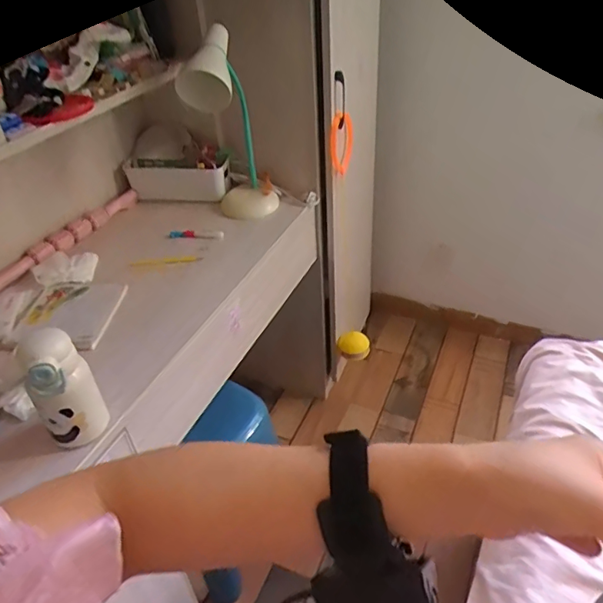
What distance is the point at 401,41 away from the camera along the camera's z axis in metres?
1.693

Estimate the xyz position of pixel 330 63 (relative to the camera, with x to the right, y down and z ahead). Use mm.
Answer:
(60, -498, 1078)

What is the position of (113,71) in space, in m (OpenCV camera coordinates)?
(-0.343, -0.419, 0.940)

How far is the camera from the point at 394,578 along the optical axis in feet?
0.954

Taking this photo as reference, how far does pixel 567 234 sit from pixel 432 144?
2.837ft

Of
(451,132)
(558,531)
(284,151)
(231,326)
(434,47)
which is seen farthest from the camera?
(451,132)

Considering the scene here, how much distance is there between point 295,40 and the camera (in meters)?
1.023

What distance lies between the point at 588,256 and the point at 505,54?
1.054m

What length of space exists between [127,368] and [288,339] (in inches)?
32.92

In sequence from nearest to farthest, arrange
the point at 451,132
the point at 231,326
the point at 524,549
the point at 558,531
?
the point at 558,531, the point at 524,549, the point at 231,326, the point at 451,132

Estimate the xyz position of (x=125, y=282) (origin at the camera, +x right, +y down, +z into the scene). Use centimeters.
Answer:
(-36.5, -3.9, 106.9)

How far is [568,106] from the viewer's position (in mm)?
2051

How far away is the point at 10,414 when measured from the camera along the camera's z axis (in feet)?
2.653

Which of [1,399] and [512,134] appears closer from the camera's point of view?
[1,399]

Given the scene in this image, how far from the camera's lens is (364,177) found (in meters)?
1.535

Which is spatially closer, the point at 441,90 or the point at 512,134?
the point at 441,90

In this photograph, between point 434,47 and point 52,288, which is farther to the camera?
point 434,47

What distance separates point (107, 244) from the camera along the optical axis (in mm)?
1177

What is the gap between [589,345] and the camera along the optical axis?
112.2 centimetres

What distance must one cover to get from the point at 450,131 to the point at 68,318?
1.586m

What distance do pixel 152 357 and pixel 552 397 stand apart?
2.559 ft

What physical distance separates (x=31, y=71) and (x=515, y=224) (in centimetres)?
205.3

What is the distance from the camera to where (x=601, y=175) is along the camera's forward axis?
219.5cm
